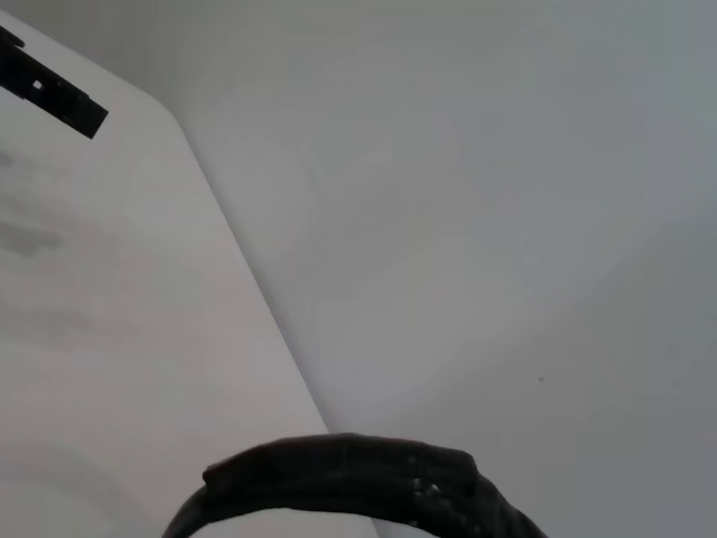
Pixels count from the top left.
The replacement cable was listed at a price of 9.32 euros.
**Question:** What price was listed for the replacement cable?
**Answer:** 9.32 euros

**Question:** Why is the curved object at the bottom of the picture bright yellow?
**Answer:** The curved object at the bottom is black, not yellow.

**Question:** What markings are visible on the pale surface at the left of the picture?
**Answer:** Faint, blurry grey smudges

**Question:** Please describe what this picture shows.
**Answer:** The picture shows a plain, pale surface meeting a smooth grey one along a diagonal edge, with a curved black object at the bottom and a dark bar-like piece at the upper left.

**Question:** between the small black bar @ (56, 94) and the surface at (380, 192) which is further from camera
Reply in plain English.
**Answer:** The surface at (380, 192) is farther.

